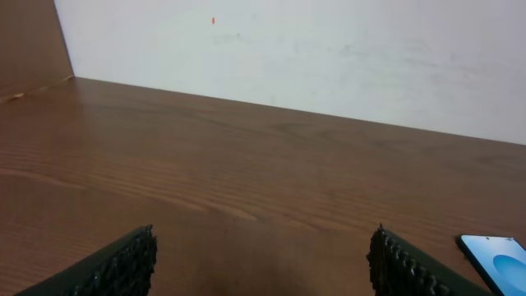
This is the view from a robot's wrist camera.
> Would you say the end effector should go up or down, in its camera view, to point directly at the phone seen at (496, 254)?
down
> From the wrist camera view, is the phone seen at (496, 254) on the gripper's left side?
no
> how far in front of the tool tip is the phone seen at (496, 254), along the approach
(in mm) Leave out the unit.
148
